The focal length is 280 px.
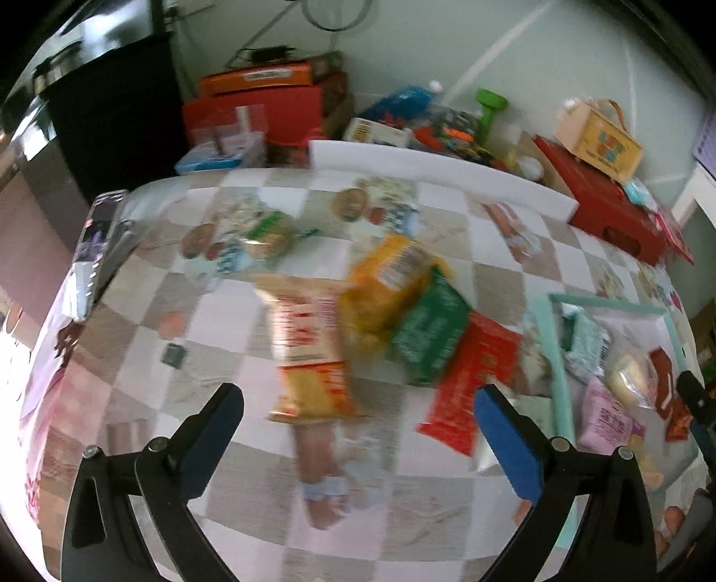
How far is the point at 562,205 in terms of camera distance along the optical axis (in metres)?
0.309

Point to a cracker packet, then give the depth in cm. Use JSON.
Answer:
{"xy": [309, 354], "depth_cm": 15.3}

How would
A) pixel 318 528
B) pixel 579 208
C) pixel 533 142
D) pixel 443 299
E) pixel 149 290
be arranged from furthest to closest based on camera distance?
pixel 533 142 > pixel 579 208 > pixel 149 290 > pixel 443 299 > pixel 318 528

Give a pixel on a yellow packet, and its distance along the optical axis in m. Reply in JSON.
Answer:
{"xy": [385, 277], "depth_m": 0.193}

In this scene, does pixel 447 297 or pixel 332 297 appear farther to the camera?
pixel 447 297

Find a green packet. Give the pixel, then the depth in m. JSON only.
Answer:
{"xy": [430, 331], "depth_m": 0.183}

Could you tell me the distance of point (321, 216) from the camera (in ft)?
0.910

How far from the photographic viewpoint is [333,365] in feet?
0.509

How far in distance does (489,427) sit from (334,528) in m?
0.129

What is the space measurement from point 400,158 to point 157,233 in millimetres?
319

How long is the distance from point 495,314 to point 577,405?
0.400 ft

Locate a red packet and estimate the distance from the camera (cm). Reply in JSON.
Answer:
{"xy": [475, 376], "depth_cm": 18.9}

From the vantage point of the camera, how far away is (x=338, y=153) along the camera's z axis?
0.330 meters

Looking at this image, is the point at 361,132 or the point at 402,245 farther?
the point at 361,132

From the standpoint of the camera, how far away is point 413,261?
0.651 feet

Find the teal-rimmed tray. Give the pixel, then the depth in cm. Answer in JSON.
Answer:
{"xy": [556, 360], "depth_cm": 18.0}

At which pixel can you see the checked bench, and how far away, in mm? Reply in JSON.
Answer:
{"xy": [215, 322], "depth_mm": 213}

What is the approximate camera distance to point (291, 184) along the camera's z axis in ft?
0.982

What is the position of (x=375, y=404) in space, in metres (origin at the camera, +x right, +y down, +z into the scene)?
(0.013, 0.068, 0.186)

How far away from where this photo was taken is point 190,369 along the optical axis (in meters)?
0.190

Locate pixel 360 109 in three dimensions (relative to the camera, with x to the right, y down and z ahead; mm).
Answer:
(10, -457, 514)

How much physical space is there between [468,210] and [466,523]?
31.3 cm

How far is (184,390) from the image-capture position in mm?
180
